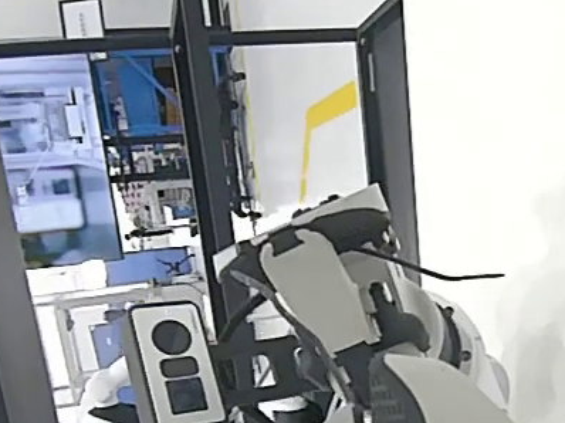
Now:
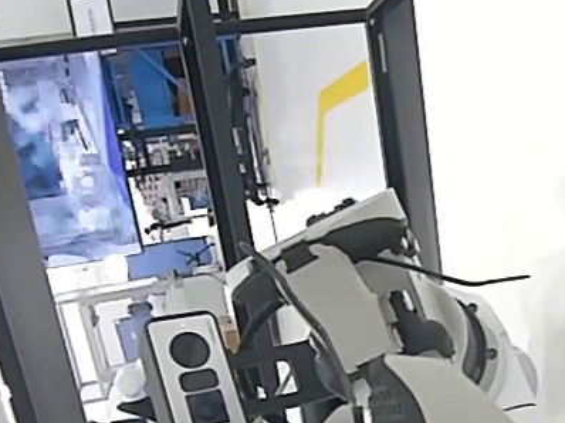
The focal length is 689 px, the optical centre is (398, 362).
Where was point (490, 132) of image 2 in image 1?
[472, 148]
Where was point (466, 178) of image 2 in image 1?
[447, 191]
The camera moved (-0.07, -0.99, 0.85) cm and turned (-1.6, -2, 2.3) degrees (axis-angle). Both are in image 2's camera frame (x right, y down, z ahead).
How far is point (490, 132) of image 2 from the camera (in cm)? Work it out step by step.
Same point in image 1: (472, 148)
Lens distortion: small
With the camera's turn undone = (472, 148) rotated by (1.6, 2, -2.3) degrees = (488, 122)
Parallax in y = 122 - 132 = -10 px
Pixels from centre = 122 - 362 = -240 px
Depth = (focal length × move down - pixels from centre × move ahead) / parallax = (689 × (-0.99) - (-240) × 0.85) / (-10) = (-682.11 - (-204)) / (-10) = -478.11 / (-10) = 47.8 cm
